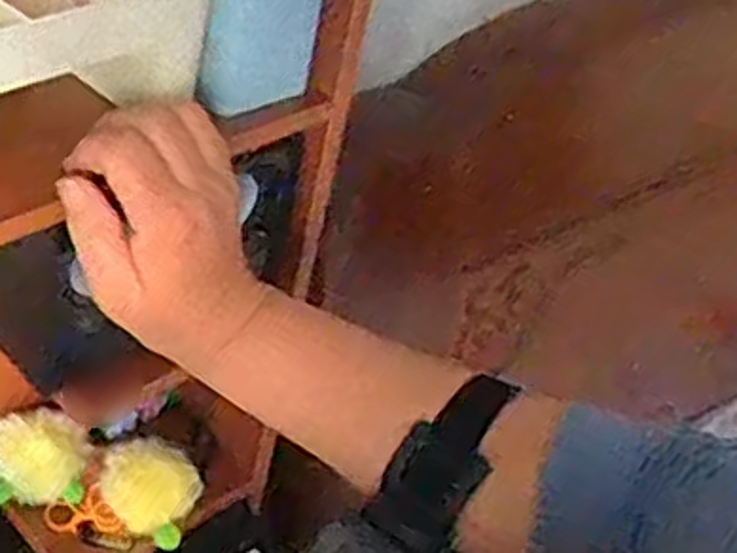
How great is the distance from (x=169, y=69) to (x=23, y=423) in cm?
31.0

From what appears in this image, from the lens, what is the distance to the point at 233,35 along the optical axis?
57.0 cm

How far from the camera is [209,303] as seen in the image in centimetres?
51.4

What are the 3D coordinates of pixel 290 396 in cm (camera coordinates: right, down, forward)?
(-3.9, 5.8, 53.5)

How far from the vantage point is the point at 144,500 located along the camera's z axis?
0.746 metres

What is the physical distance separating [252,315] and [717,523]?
0.669 ft

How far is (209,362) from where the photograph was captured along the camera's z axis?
0.529 metres

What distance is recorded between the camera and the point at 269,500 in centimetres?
82.2

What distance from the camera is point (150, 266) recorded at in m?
0.500

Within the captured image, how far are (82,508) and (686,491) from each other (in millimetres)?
421

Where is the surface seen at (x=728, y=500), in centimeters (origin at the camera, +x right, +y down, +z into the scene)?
(12.5, 8.0, 45.4)

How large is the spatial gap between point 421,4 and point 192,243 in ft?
1.800

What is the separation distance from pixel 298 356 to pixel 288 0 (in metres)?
0.187

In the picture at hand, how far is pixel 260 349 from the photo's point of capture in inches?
20.64

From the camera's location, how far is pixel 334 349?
0.543 meters

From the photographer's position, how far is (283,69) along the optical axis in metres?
0.599

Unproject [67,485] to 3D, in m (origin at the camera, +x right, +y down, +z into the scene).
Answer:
(-0.207, 0.146, 0.735)
